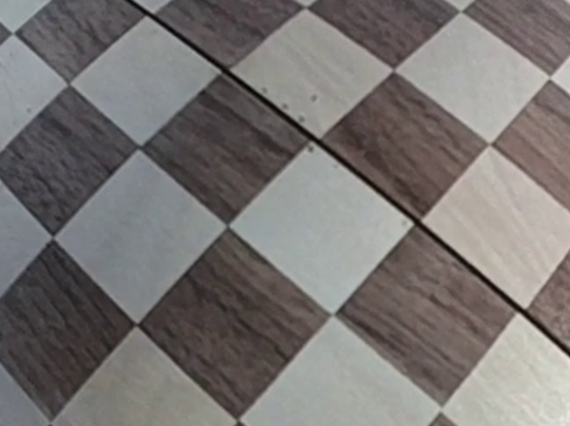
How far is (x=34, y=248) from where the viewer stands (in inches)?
5.23

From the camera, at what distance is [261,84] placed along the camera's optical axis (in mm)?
145

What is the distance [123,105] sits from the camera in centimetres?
14.5

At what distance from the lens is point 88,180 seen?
13.8 cm

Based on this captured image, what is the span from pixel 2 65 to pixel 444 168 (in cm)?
12.4

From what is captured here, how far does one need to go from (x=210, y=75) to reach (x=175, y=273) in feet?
0.169

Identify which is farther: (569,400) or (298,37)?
(298,37)

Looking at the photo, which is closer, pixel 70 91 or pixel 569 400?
pixel 569 400

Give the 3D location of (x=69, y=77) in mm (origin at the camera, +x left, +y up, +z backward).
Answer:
(58, 37, -150)

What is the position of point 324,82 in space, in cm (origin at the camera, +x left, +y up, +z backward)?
(-0.9, 3.2, -14.4)

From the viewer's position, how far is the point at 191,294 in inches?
4.98

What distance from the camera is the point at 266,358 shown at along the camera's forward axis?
12.0 centimetres

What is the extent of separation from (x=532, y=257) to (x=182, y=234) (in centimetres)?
7.9

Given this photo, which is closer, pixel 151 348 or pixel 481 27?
pixel 151 348

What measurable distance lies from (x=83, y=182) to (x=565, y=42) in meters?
0.133

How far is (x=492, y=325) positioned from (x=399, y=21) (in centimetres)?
8.4

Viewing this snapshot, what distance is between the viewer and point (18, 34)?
15.8cm

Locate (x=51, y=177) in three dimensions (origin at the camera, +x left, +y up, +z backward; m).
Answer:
(0.058, 0.010, -0.139)

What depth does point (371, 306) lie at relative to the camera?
0.405 feet

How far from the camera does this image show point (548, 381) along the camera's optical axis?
11.5cm
